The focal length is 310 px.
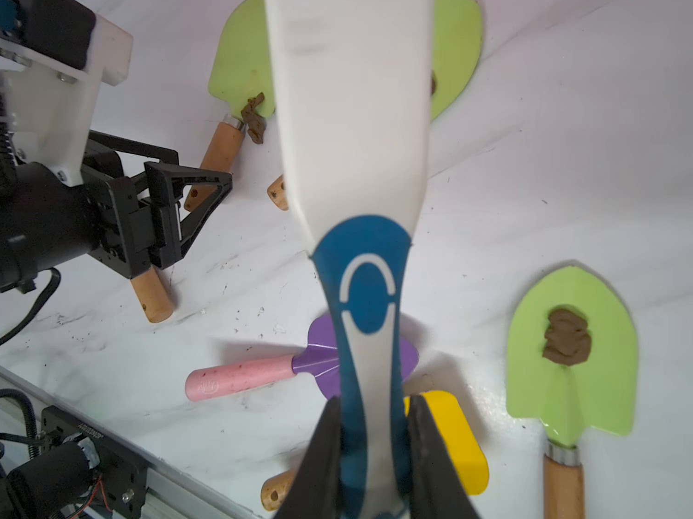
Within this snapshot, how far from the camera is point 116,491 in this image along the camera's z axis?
406 mm

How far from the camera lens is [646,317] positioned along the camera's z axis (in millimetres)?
175

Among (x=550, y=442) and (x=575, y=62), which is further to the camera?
(x=550, y=442)

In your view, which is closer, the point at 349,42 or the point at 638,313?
the point at 349,42

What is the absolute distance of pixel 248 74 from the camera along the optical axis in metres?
0.278

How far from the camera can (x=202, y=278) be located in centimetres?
33.0

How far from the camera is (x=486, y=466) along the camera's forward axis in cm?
20.6

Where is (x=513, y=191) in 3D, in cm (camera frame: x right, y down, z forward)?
(11.4, -4.4, 19.9)

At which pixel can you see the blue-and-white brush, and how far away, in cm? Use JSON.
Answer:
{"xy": [356, 120], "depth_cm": 4.9}

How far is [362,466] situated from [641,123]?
22.9 cm

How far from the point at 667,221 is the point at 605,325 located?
0.222 feet

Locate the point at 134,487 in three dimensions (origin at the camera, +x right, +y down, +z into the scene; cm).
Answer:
(-24.1, 24.3, 39.2)

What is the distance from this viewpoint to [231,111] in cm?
28.8

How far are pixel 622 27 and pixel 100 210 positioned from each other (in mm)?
326

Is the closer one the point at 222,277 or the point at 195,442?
the point at 222,277

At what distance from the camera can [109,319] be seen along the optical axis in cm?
40.2

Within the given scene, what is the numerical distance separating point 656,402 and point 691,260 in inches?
3.25

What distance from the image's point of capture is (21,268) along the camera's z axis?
173 millimetres
